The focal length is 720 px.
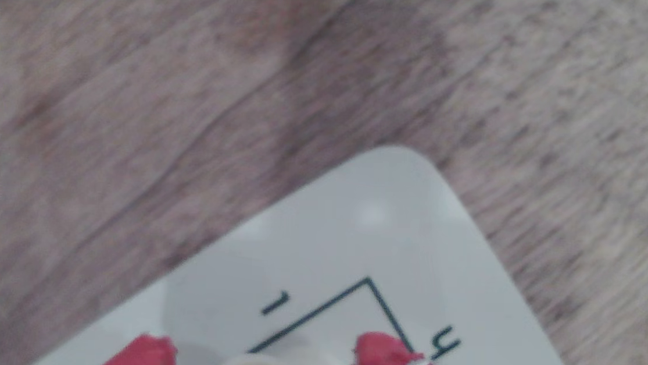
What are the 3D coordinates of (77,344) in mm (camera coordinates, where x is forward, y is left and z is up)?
(156, 57, -37)

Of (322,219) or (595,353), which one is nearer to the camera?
(595,353)

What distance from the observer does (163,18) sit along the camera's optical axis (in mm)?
179

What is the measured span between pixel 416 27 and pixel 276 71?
0.034 metres

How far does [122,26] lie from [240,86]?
0.136 feet

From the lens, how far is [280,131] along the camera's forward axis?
161 millimetres

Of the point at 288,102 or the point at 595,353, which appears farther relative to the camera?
the point at 288,102

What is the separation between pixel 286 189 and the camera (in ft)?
0.512

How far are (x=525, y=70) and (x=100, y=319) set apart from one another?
0.111 m

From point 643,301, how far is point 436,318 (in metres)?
0.044

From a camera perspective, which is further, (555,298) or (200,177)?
(200,177)

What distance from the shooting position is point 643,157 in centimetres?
13.9

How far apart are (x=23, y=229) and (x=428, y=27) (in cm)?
11.1

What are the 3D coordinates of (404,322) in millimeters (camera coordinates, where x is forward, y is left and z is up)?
(141, -16, -28)

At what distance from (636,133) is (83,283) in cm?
13.1

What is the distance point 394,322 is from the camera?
14.1 cm

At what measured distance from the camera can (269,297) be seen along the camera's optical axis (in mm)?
149

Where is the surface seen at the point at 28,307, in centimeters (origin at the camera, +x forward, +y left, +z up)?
(16.2, 7.2, -3.0)

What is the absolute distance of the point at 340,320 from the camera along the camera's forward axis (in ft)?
0.472

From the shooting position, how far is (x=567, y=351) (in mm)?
132

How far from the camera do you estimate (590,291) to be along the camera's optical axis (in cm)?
13.4
